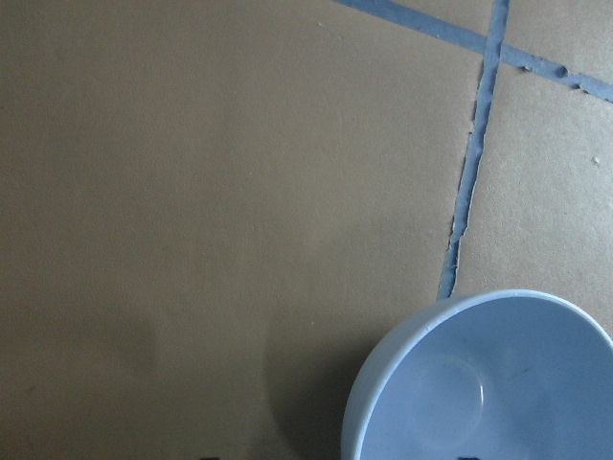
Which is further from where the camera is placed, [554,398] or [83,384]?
[554,398]

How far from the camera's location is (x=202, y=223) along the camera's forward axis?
0.20 m

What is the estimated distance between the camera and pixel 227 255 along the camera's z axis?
0.20 metres

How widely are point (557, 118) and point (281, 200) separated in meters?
0.17

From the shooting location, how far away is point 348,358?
217 millimetres

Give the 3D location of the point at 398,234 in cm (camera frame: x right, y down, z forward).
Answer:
(4.6, 0.1, 22.3)

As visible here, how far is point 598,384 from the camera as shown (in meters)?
0.20

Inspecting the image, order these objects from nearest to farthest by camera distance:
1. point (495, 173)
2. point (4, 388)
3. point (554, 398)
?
point (4, 388), point (554, 398), point (495, 173)

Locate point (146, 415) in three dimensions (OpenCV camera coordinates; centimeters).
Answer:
(-7.0, 7.9, 19.3)

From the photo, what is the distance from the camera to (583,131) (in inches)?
9.94

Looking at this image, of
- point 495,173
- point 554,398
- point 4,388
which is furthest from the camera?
point 495,173

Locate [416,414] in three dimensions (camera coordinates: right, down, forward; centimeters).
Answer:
(5.3, 8.8, 21.5)

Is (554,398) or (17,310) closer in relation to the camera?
(17,310)

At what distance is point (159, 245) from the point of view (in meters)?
0.19

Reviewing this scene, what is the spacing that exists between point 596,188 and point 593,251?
36 millimetres

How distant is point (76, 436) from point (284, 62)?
18.6cm

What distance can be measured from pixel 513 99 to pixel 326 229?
12.7 cm

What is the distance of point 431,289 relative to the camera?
229 mm

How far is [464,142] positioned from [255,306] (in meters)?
0.14

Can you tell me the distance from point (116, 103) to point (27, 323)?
97mm

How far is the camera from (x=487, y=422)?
223mm

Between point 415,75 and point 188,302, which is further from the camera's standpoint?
point 415,75

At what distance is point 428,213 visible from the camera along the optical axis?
0.23 m
